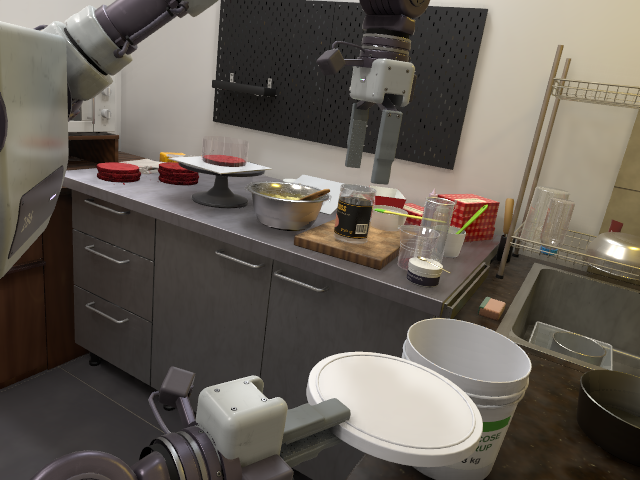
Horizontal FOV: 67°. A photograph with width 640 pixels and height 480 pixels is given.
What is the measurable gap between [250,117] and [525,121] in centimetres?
119.5

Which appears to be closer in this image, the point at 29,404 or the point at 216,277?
the point at 216,277

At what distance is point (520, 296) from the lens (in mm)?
1348

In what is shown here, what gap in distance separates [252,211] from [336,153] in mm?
595

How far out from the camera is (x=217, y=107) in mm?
2337

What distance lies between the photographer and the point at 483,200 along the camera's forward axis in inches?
65.66

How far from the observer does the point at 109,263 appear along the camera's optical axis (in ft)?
5.996

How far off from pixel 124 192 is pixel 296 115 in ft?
2.723

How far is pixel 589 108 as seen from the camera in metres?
1.576

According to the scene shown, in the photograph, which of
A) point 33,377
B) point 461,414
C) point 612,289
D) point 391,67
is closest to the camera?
point 461,414

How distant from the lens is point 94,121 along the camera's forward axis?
210.2cm

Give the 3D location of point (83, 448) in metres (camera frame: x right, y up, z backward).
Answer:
(-0.812, -0.716, -1.660)

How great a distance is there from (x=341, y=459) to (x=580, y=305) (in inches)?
36.66

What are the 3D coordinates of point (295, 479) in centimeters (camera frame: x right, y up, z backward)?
(-8.4, -81.9, -165.4)

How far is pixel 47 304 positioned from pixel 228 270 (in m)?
0.932

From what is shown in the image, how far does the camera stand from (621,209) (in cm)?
158.0

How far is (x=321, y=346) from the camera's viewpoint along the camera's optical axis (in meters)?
1.398

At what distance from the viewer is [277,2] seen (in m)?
2.062

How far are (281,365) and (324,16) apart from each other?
1387 mm

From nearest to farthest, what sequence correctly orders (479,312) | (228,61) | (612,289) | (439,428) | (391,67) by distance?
(439,428) → (391,67) → (479,312) → (612,289) → (228,61)

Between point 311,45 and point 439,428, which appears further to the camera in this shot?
point 311,45

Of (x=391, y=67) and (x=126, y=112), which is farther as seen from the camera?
(x=126, y=112)

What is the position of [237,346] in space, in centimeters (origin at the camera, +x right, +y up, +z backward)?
(-26.8, -34.6, -157.0)
